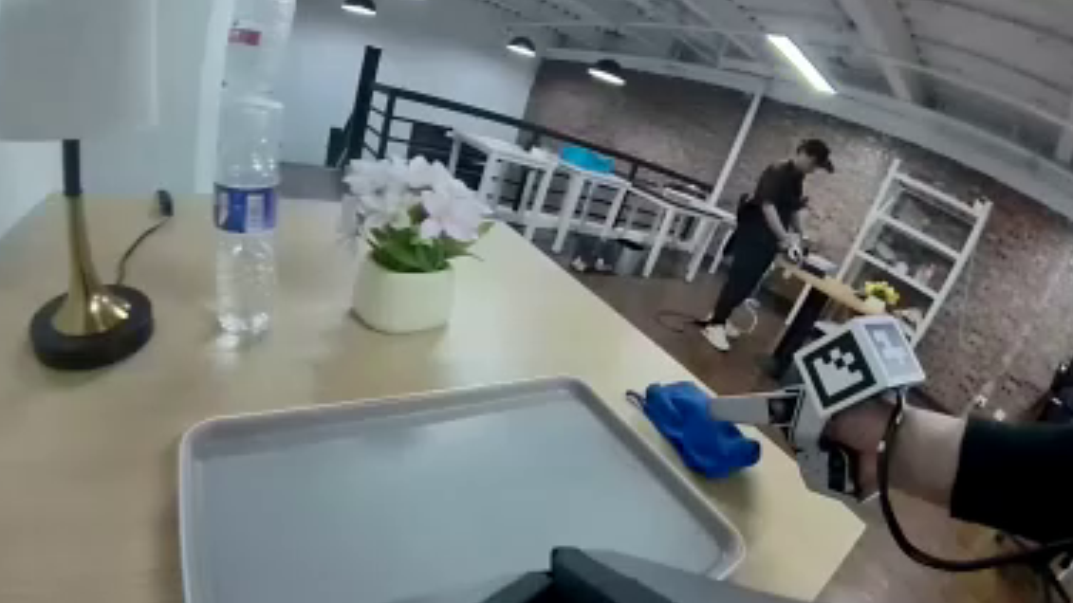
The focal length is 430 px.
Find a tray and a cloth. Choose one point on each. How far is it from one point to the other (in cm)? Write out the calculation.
Tray: pixel (436, 479), depth ≈ 32.4 cm
Cloth: pixel (704, 430), depth ≈ 45.4 cm
Gap in the image plane ≈ 25.9 cm
Depth gap = 45.4 - 32.4 = 13.0 cm
Distance = √(gap in the image plane² + depth gap²) = √(25.9² + 13.0²) = 29.0 cm
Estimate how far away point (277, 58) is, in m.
1.340
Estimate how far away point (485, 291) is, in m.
0.688
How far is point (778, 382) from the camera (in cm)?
286.1
